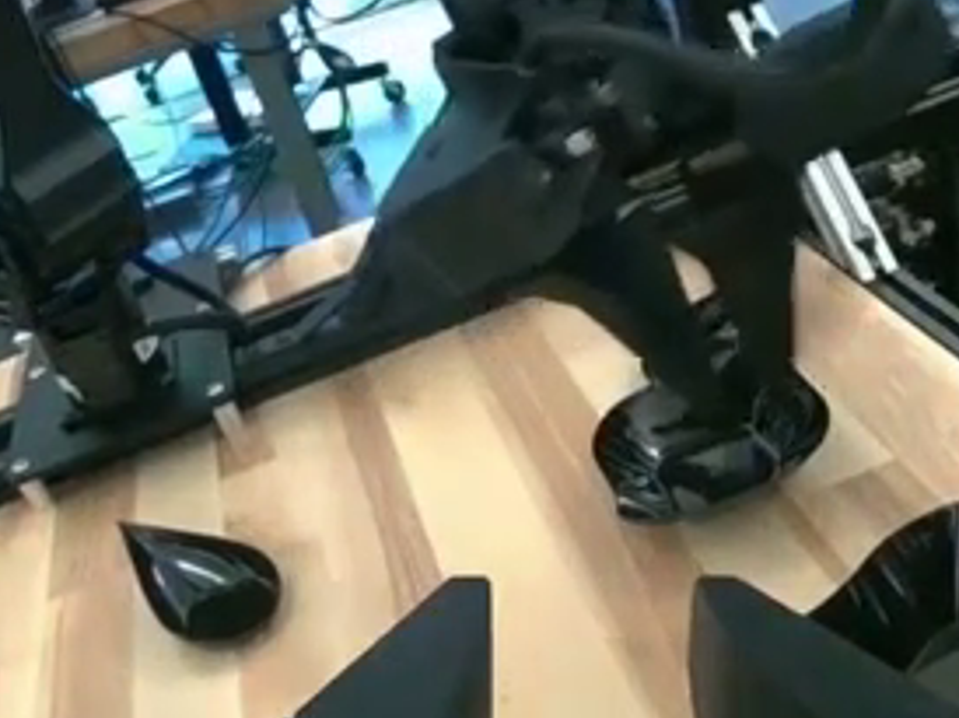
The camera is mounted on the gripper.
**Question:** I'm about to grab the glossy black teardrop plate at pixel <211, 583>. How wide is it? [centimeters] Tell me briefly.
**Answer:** 4.5 centimeters or so.

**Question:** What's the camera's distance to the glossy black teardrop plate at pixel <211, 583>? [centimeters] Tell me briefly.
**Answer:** Around 46.3 centimeters.

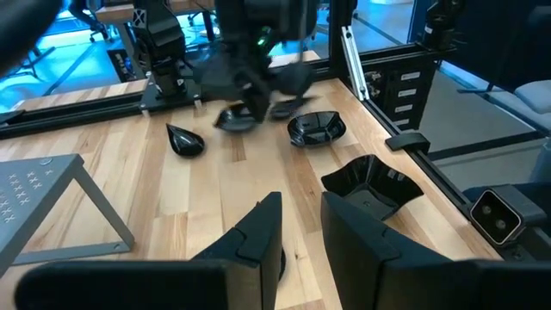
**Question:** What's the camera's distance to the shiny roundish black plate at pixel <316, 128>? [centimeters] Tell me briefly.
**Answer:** Around 43.8 centimeters.

